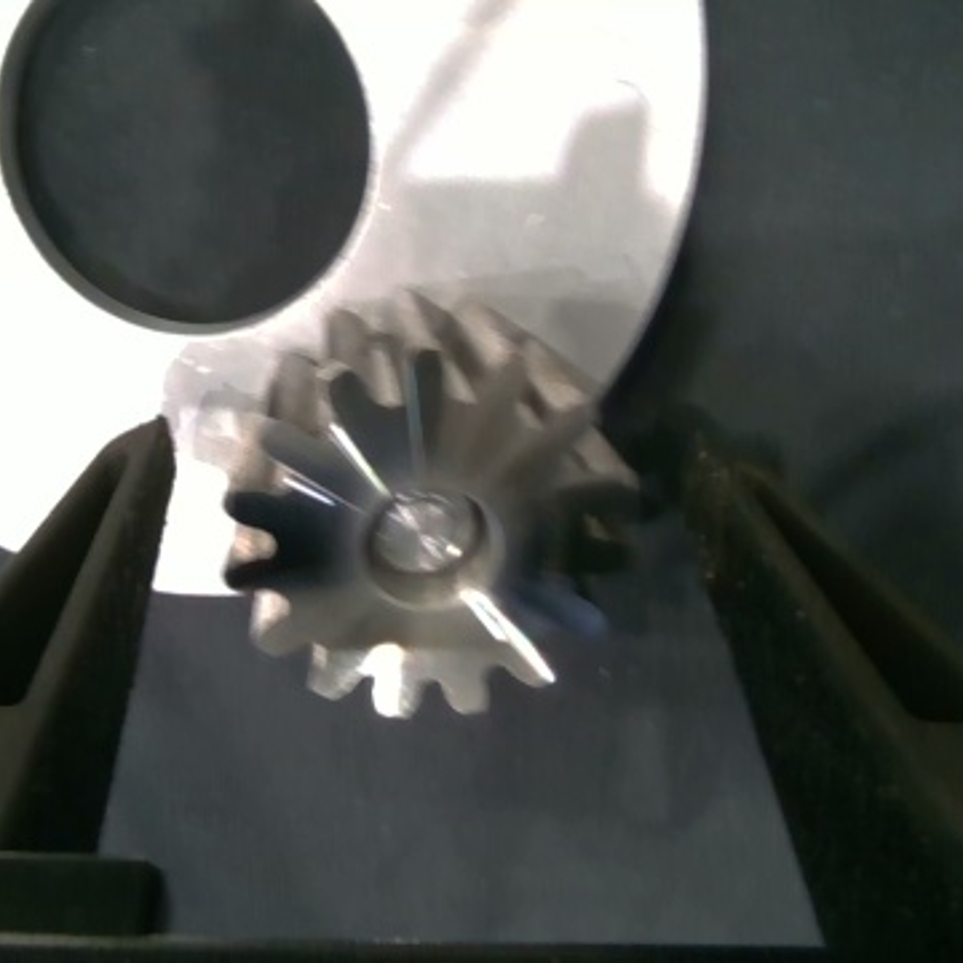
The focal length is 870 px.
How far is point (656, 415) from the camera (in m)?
0.144
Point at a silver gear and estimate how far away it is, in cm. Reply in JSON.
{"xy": [423, 469], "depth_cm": 10.7}
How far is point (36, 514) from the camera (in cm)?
14.5
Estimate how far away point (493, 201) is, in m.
0.123
